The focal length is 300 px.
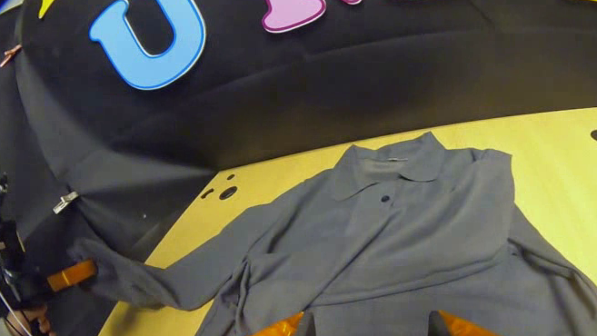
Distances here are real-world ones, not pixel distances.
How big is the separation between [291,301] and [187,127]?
550mm

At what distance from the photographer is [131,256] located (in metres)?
0.888

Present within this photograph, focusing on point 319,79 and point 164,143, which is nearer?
point 319,79

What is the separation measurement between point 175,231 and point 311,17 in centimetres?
63.1

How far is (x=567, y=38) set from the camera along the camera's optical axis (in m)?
0.309

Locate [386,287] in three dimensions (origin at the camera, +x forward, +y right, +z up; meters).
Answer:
(0.288, 0.094, -0.151)

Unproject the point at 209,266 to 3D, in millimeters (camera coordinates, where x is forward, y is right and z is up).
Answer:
(496, -173, -198)

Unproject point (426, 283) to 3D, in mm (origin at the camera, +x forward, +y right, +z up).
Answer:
(271, 135, -143)

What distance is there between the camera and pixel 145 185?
2.722 feet

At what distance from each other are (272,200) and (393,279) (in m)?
0.366

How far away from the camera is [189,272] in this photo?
1.650ft

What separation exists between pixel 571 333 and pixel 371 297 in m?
0.224

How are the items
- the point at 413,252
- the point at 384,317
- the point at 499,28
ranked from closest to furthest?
the point at 384,317
the point at 413,252
the point at 499,28

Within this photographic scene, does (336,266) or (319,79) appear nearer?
(336,266)

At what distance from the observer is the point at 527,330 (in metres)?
0.164

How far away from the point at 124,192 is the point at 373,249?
2.635 ft

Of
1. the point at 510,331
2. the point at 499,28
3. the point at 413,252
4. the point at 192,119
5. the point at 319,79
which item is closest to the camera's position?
the point at 510,331

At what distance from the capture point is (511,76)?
1.385 ft

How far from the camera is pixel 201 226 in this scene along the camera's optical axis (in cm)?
65.6

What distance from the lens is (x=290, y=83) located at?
1.861ft

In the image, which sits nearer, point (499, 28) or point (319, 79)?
point (499, 28)

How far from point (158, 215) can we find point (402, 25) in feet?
3.040

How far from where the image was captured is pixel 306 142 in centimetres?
69.4
